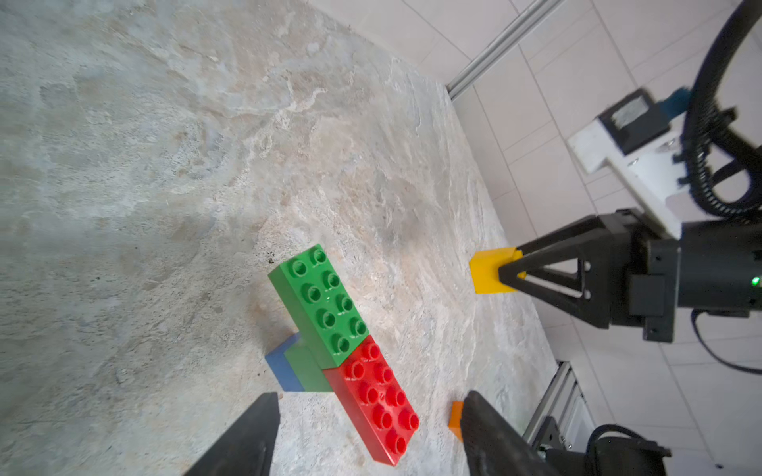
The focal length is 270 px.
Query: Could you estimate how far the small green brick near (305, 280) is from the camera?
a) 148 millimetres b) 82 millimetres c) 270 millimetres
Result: a
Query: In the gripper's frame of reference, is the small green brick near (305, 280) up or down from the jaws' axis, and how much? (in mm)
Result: Up by 7 millimetres.
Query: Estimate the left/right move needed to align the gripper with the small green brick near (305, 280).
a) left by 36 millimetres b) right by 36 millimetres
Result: a
